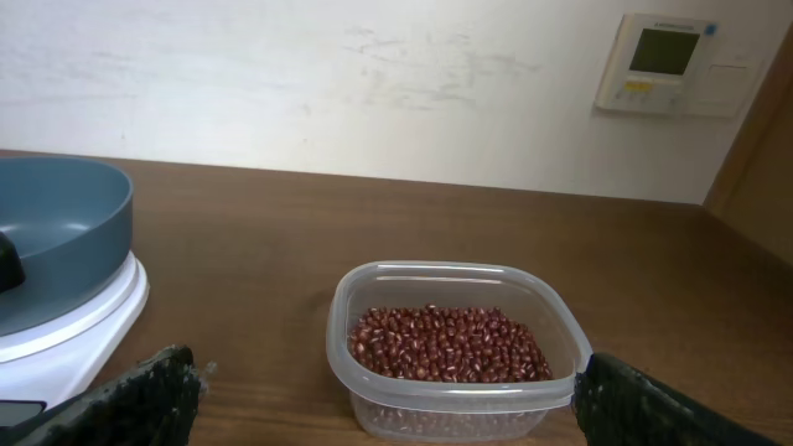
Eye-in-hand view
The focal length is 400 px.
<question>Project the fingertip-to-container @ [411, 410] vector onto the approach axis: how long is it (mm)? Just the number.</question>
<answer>93</answer>
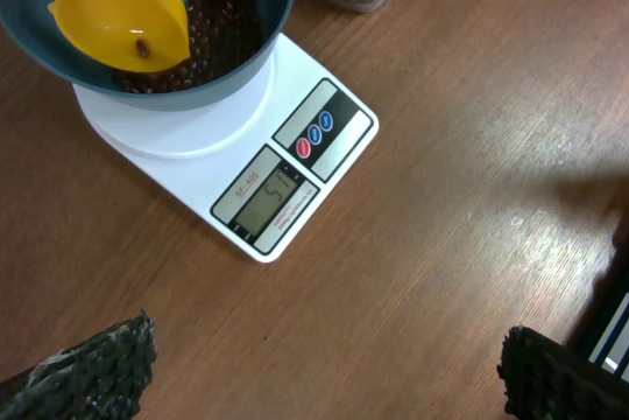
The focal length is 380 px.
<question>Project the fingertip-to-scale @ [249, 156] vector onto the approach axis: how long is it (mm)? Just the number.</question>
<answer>206</answer>
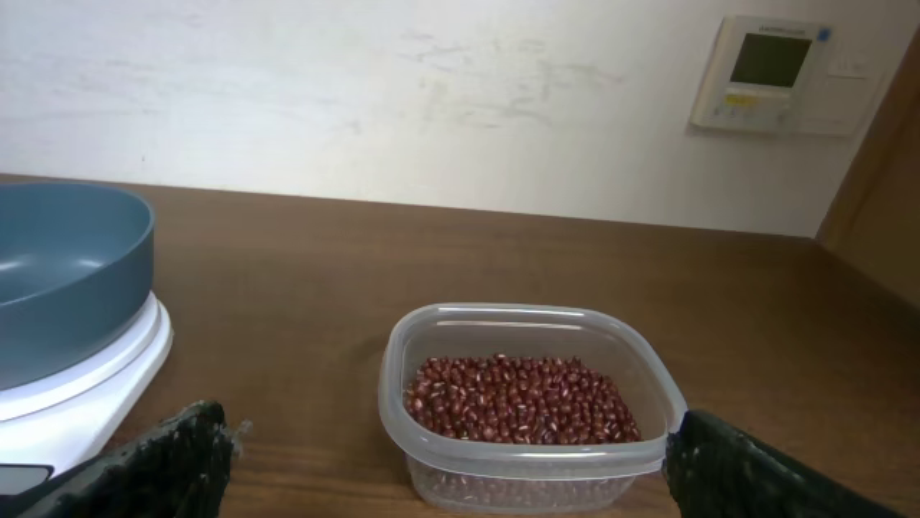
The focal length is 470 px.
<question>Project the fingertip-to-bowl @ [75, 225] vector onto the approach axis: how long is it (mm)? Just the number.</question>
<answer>247</answer>
